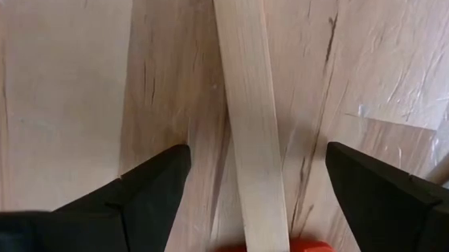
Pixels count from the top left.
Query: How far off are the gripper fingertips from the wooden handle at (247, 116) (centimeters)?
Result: 1.9
